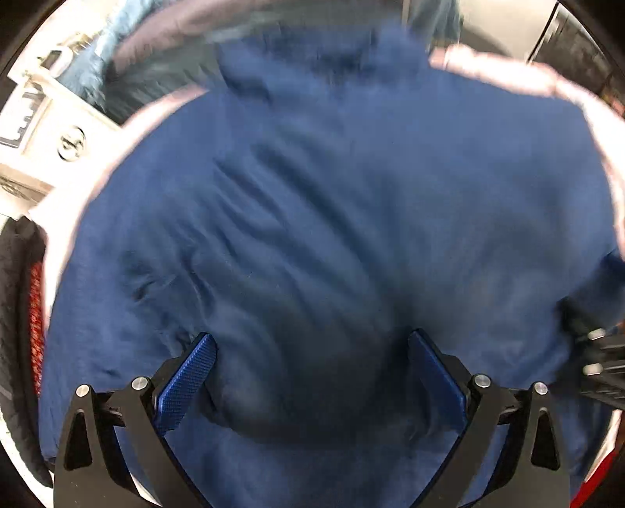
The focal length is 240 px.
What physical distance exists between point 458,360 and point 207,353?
0.107m

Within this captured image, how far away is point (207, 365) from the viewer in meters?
0.096

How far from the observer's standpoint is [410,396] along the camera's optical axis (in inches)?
3.78

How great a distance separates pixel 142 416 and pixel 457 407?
9.9cm

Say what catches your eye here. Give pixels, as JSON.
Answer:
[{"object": "large navy blue jacket", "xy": [332, 219]}]

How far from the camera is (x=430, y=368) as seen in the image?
0.262 ft

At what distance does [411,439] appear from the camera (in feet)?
0.297

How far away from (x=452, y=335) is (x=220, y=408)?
0.122m

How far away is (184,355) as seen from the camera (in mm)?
83

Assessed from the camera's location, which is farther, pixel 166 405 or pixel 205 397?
pixel 205 397

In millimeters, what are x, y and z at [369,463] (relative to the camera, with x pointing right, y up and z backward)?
(31, -106, -90)

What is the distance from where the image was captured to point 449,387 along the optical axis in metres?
0.065

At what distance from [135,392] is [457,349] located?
136 mm

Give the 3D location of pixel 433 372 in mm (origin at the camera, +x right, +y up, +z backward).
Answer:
(48, -43, -78)

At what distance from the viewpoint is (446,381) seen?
68 millimetres

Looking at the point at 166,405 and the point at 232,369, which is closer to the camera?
the point at 166,405

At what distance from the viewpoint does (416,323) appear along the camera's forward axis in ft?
0.326
